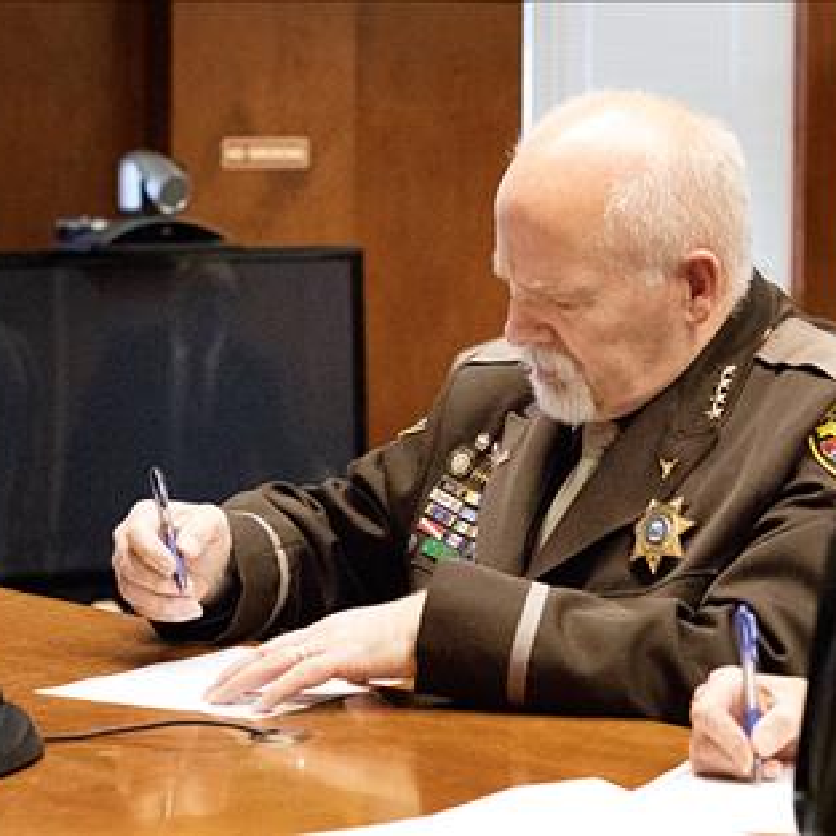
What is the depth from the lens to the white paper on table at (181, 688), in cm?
251.3
